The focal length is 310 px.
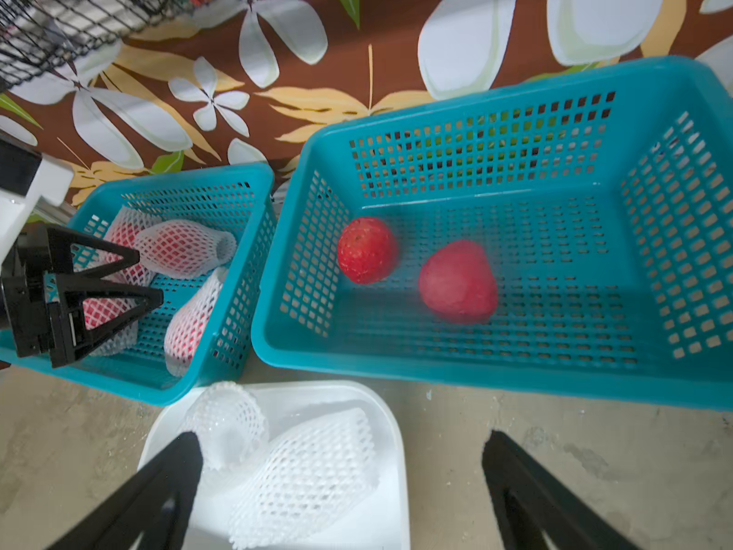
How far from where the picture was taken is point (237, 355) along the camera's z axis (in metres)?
0.33

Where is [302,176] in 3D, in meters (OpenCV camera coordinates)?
(-0.072, -0.101, 0.333)

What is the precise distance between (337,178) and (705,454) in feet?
1.28

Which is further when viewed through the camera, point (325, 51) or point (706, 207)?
point (325, 51)

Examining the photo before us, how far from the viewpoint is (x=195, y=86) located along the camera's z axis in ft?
1.15

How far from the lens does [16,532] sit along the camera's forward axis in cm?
33.7

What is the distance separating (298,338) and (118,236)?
1.120 ft

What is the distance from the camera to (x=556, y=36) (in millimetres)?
286

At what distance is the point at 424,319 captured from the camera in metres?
0.33

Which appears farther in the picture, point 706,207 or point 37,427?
point 37,427

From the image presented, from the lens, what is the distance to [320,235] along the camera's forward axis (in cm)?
35.0

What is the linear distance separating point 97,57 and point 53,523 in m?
0.51

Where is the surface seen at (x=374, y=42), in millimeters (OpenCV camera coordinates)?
(6, -209, 299)

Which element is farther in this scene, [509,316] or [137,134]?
[137,134]

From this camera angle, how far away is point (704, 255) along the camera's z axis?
24.2cm

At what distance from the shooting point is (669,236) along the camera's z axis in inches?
10.66

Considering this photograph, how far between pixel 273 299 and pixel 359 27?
249mm
